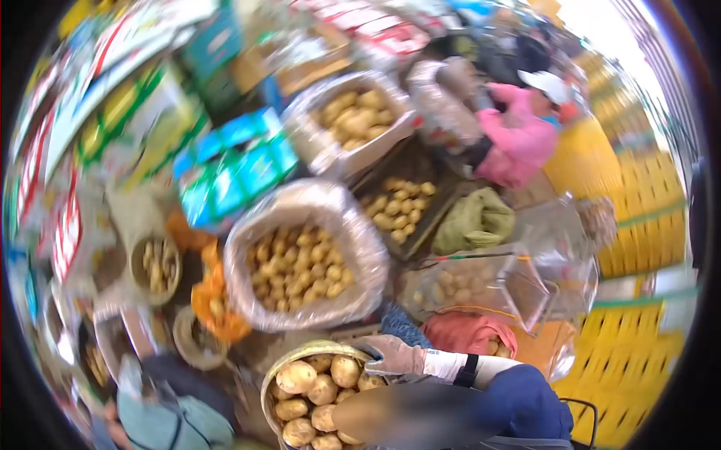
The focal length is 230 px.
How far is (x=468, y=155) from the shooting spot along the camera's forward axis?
1232mm

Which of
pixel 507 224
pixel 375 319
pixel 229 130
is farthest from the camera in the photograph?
pixel 375 319

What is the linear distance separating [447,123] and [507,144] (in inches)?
14.05

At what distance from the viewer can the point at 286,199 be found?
2.580 feet

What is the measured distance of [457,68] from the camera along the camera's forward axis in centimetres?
102.4

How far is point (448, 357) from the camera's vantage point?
0.33 meters

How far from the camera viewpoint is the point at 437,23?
1083 mm

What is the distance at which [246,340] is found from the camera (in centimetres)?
85.7

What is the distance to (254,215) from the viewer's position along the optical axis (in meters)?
0.75

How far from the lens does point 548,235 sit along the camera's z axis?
720 millimetres

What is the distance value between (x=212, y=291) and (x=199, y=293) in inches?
2.57

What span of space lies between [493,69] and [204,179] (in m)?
2.05

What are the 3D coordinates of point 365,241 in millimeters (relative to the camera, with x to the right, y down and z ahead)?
(36, 89, 809)

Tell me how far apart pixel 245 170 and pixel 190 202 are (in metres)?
0.24

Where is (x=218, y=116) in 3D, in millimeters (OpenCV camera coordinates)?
(-833, -609, 1130)

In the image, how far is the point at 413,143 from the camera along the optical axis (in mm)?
1200

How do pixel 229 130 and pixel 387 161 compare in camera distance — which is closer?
pixel 229 130

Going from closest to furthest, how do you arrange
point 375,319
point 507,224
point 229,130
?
1. point 229,130
2. point 507,224
3. point 375,319

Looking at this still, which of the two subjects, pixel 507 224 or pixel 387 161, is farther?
pixel 387 161

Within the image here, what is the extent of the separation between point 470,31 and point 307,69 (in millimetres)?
1457

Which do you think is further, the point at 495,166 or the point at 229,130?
the point at 495,166

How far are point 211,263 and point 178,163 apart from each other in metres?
0.47

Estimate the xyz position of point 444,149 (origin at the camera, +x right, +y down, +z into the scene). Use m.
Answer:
(0.513, -0.383, 1.226)
